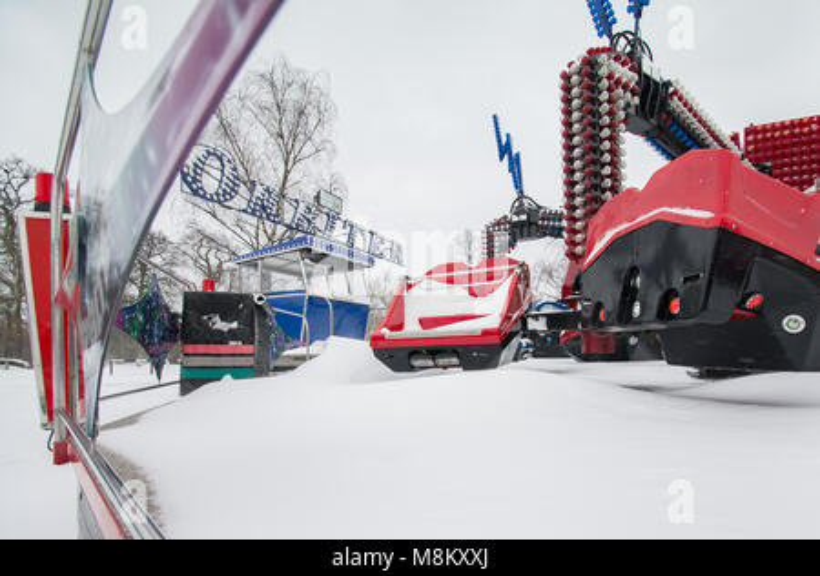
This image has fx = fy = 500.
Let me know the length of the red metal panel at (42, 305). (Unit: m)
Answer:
1.11 metres
